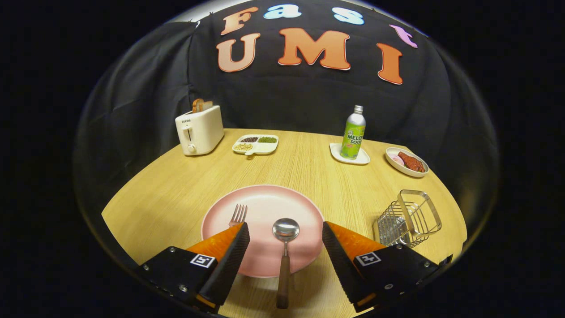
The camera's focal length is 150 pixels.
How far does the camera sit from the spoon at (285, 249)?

Approximately 18.4 centimetres.

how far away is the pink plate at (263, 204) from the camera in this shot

The camera is 27.6 centimetres from the pink plate at (263, 204).

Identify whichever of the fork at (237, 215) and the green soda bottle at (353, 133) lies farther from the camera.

The green soda bottle is deeper.

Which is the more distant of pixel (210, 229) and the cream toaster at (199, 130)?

The cream toaster at (199, 130) is the farther one.

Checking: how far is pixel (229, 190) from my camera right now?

Estimated at 32.3 centimetres.

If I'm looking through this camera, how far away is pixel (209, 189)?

It's about 32.0 centimetres away.

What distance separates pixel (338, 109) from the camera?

About 68.7 centimetres.

